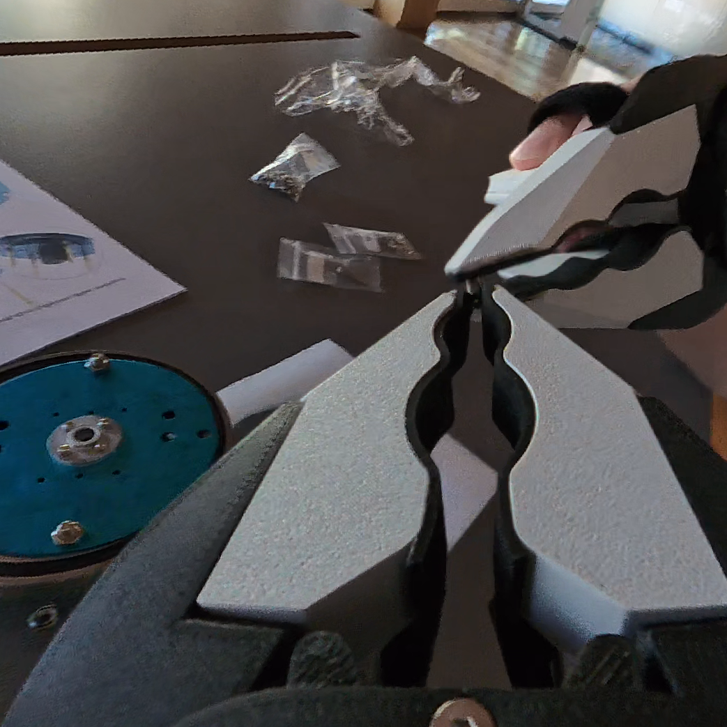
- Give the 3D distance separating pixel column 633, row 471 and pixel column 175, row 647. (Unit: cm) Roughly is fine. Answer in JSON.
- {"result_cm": 6}
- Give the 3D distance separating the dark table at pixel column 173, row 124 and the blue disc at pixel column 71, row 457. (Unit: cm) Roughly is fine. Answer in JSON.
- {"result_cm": 34}
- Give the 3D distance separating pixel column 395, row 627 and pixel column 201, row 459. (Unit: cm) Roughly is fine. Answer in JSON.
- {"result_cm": 15}
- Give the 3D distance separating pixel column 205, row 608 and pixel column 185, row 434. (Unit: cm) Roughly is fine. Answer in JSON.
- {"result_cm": 16}
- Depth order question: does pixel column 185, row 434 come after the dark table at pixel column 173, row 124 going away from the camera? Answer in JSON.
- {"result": false}
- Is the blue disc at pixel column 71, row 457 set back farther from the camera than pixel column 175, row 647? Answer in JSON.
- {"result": true}
